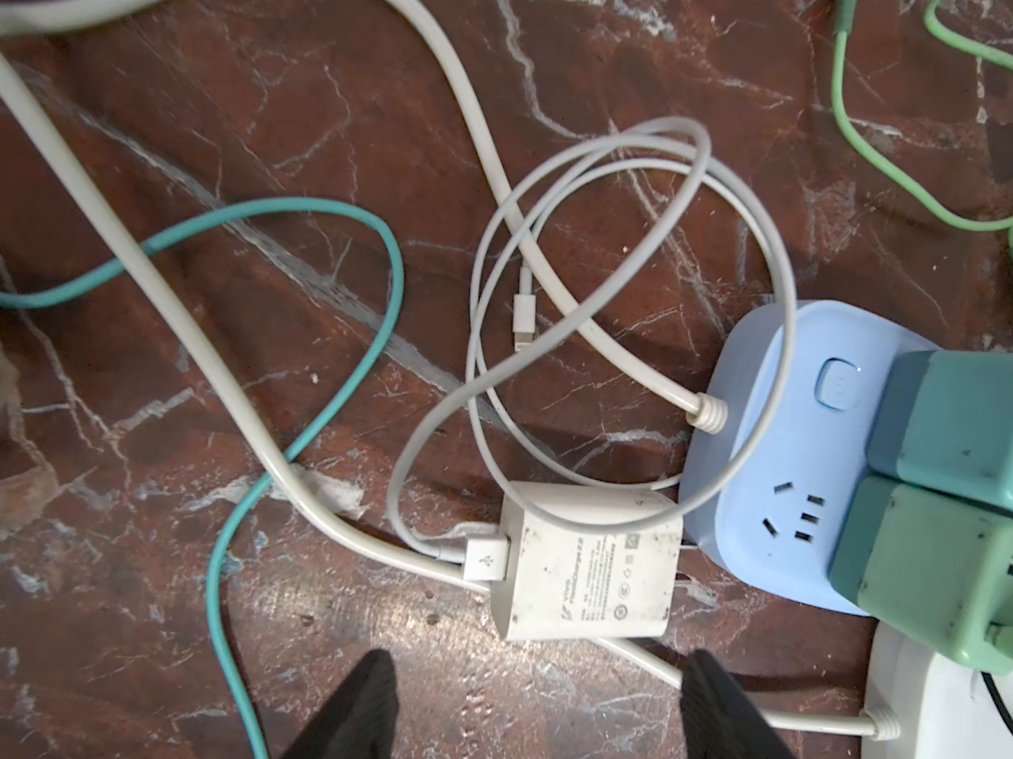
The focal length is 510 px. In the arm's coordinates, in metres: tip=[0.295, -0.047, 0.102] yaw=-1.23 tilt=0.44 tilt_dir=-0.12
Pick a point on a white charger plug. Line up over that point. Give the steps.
White charger plug: at (585, 561)
Where the gripper would land: (486, 541)
Gap right in the image ≈ 0.032 m
Gap up in the image ≈ -0.006 m
Image right, in the arm's axes = (cos(yaw), sin(yaw)) = (cos(-1.23), sin(-1.23)) = (0.334, -0.942)
Image up, in the arm's axes = (-sin(yaw), cos(yaw)) = (0.942, 0.334)
Move = gap right × image right + gap up × image up = 0.032 × (0.334, -0.942) + (-0.006) × (0.942, 0.334) = (0.005, -0.032) m
Target = tip + move = (0.295, -0.047) + (0.005, -0.032) = (0.300, -0.079) m
Length of the move = √(0.005² + (-0.032)²) = 0.032 m
Lined up already (within 0.02 m)? 0.032 ≥ 0.02, so no
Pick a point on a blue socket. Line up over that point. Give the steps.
Blue socket: at (779, 442)
Where the gripper would land: (486, 541)
Gap right in the image ≈ 0.097 m
Gap up in the image ≈ 0.029 m
Image right, in the arm's axes = (cos(yaw), sin(yaw)) = (cos(-1.23), sin(-1.23)) = (0.334, -0.942)
Image up, in the arm's axes = (-sin(yaw), cos(yaw)) = (0.942, 0.334)
Move = gap right × image right + gap up × image up = 0.097 × (0.334, -0.942) + 0.029 × (0.942, 0.334) = (0.060, -0.082) m
Target = tip + move = (0.295, -0.047) + (0.060, -0.082) = (0.355, -0.129) m
Length of the move = √(0.060² + (-0.082)²) = 0.102 m
Lined up already (within 0.02 m)? 0.102 ≥ 0.02, so no
